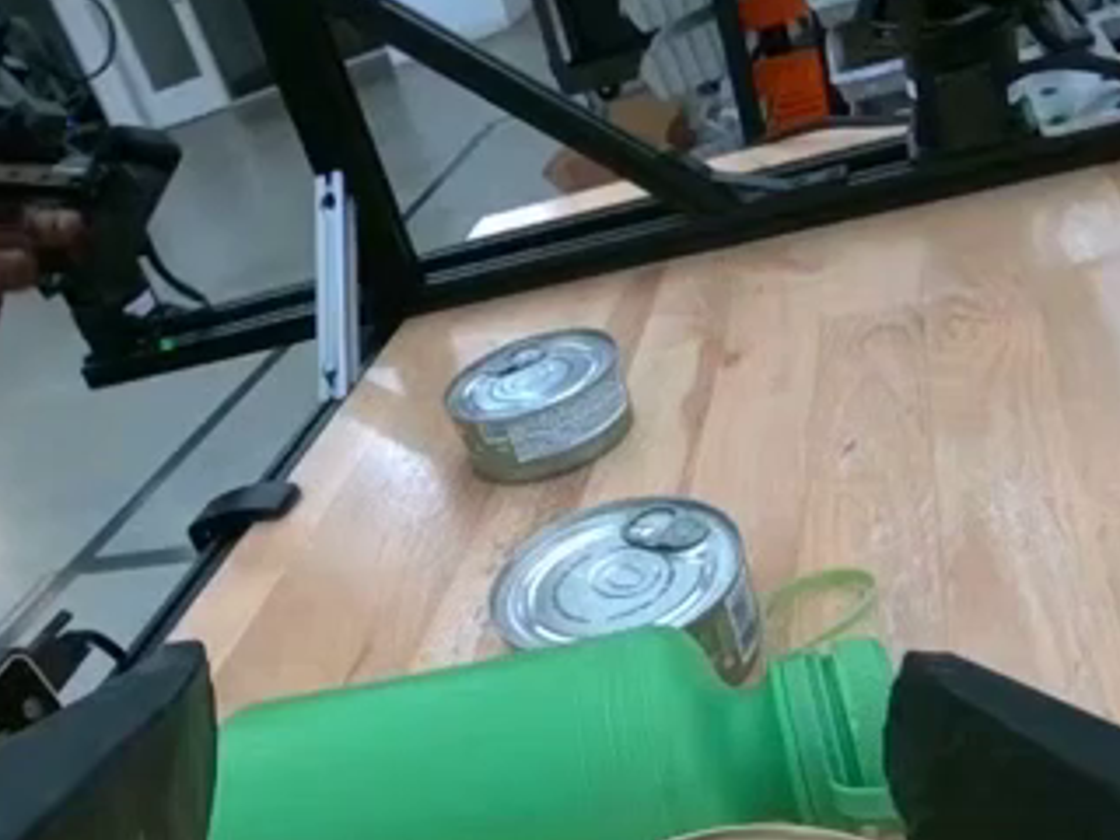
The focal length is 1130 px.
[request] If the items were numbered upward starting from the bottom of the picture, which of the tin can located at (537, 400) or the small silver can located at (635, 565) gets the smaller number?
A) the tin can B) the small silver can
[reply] B) the small silver can
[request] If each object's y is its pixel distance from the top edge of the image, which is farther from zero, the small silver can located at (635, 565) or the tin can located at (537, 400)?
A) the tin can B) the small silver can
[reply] B) the small silver can
